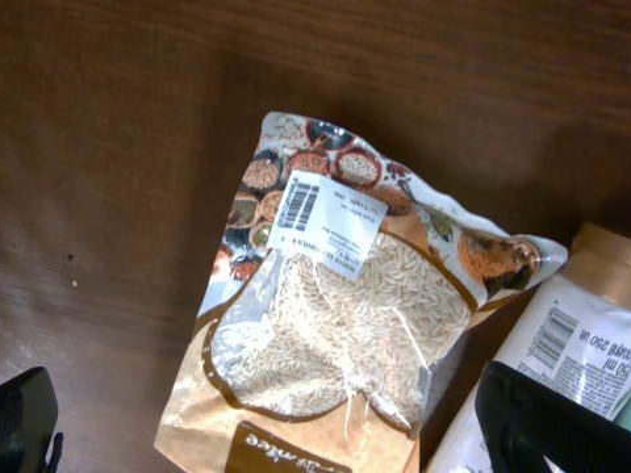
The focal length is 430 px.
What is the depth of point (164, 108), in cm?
21.3
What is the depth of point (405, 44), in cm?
19.2
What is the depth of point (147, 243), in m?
0.24
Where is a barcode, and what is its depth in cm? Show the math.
Position in the image: (552, 337)
Opposite edges: (539, 361), (565, 314)
Span in the image = √((565 - 539)² + (361 - 314)²) = 54 px
True span ≈ 2.5 cm
Depth = focal length · true span / span in the image = 430 · 2.5 / 54 = 19.9 cm
